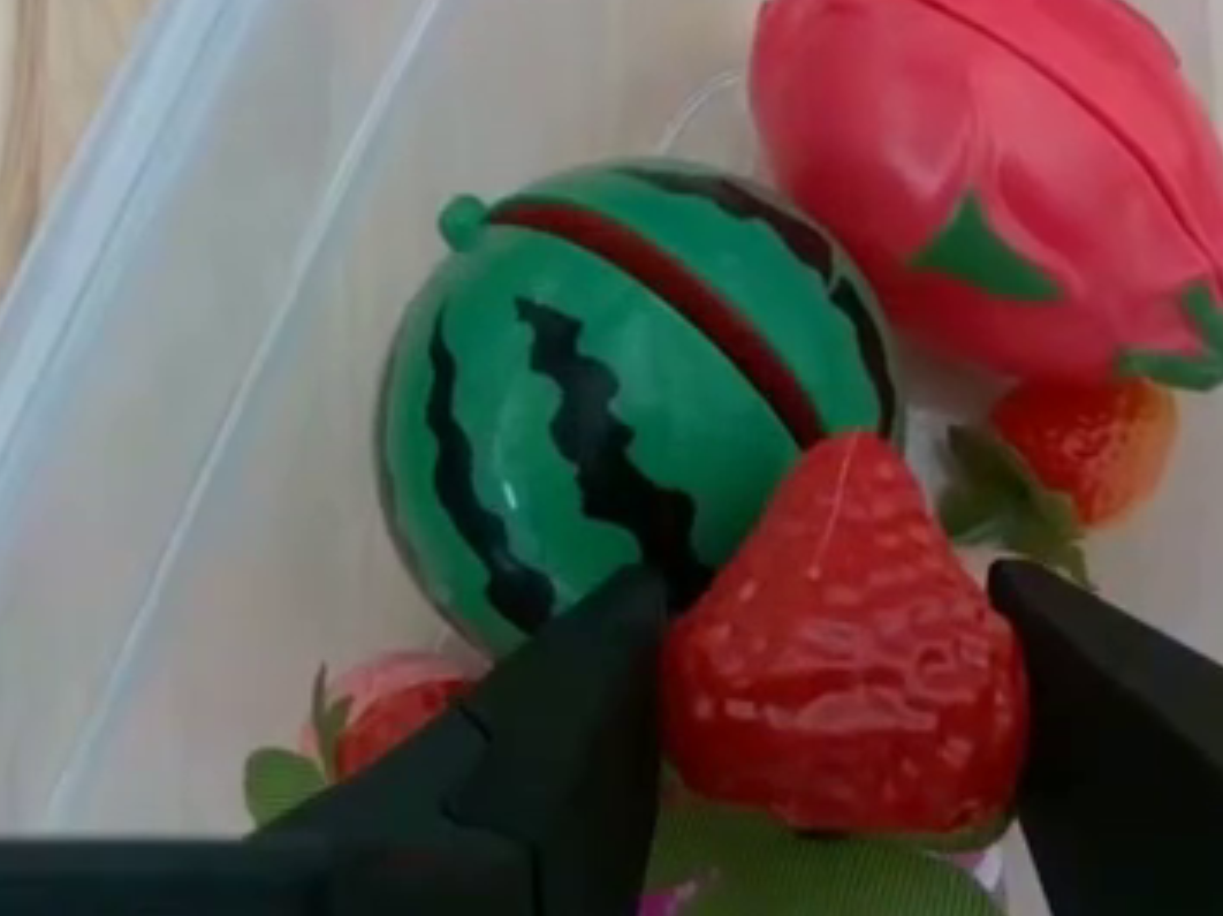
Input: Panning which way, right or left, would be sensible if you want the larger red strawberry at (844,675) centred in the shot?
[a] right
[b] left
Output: a
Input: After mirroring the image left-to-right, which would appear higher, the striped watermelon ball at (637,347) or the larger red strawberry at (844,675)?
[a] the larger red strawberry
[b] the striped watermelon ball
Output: b
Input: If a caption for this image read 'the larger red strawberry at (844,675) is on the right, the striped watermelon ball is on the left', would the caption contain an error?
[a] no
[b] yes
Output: a
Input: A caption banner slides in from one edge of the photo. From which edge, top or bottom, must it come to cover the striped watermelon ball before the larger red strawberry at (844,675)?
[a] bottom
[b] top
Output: b
